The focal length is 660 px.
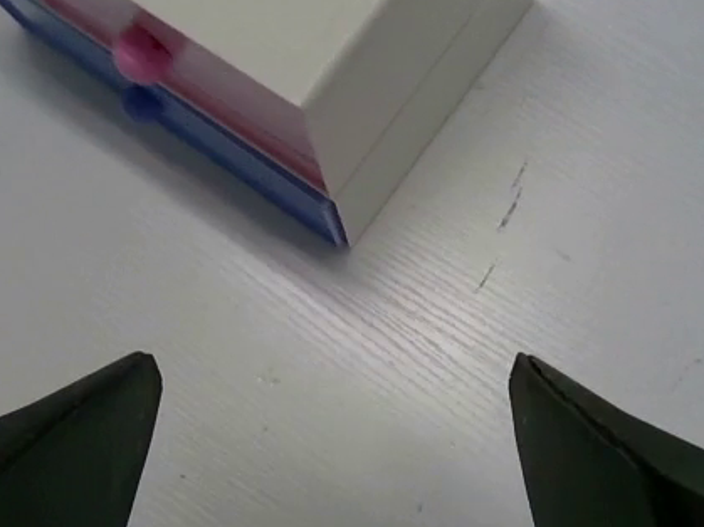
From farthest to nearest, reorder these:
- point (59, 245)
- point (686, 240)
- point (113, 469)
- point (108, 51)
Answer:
point (59, 245), point (686, 240), point (108, 51), point (113, 469)

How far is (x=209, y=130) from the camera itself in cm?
28.1

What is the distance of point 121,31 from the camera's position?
225 mm

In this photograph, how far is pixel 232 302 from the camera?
0.330 m

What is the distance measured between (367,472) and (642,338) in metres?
0.147

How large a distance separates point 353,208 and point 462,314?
0.081 m

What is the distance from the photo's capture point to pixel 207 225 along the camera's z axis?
34.0 cm

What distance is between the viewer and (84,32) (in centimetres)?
26.6

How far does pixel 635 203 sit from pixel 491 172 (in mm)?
73

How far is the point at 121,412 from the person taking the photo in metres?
0.127

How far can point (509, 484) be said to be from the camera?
30.0cm

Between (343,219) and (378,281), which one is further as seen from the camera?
(378,281)

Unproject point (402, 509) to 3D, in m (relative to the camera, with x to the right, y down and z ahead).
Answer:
(0.023, 0.115, 0.301)

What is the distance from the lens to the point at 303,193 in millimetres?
271

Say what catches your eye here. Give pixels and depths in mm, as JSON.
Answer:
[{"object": "pink knob", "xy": [138, 49], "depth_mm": 216}]

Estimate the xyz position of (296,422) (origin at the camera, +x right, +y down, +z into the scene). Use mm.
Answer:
(-27, 77, 314)

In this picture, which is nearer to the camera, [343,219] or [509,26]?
[343,219]

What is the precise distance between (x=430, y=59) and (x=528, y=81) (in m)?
0.114
